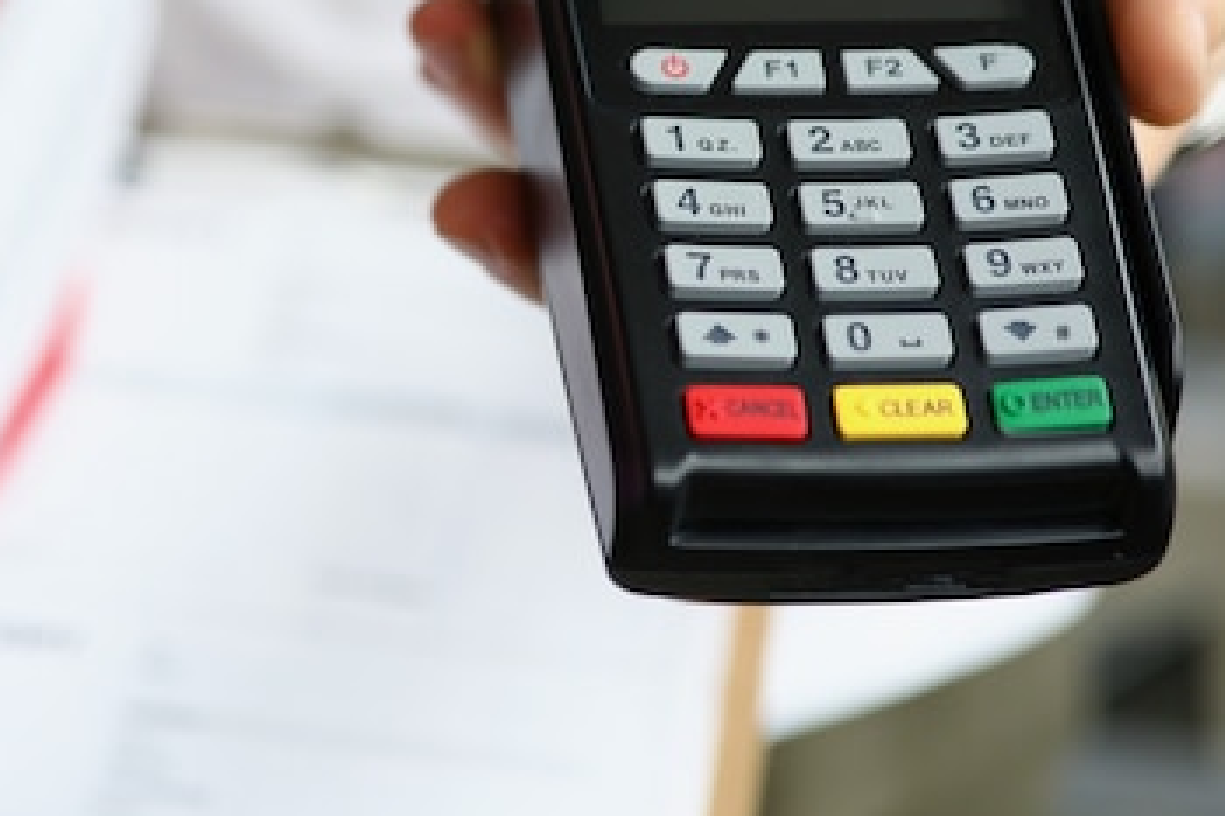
Is the card payment terminal keypad's width under 0.06 m? Yes or no?

no

